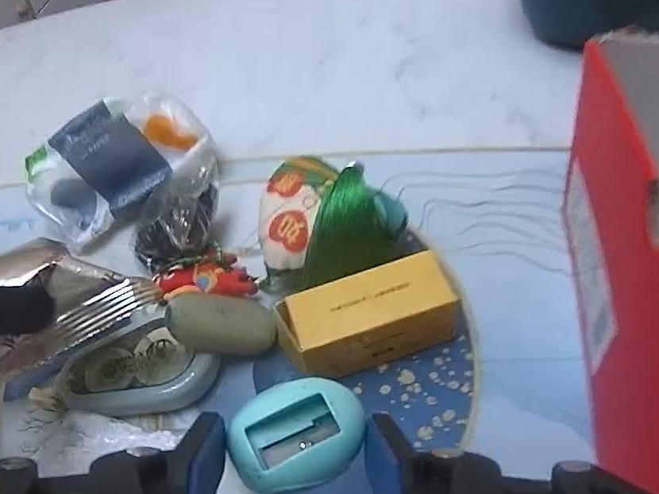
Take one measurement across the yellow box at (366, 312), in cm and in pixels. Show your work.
True span ≈ 4.2 cm
Edge pixels: (354, 274), (383, 362)
Span in the image = √((383 - 354)² + (362 - 274)²) = 93 px
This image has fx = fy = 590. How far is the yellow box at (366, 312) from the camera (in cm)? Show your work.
Depth = focal length × true span / span in the image = 590 × 4.2 / 93 = 26.6 cm
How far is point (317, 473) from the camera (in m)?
0.130
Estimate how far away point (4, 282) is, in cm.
20.4
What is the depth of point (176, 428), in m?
0.268
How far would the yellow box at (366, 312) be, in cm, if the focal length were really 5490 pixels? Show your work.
Depth = focal length × true span / span in the image = 5490 × 4.2 / 93 = 247.9 cm
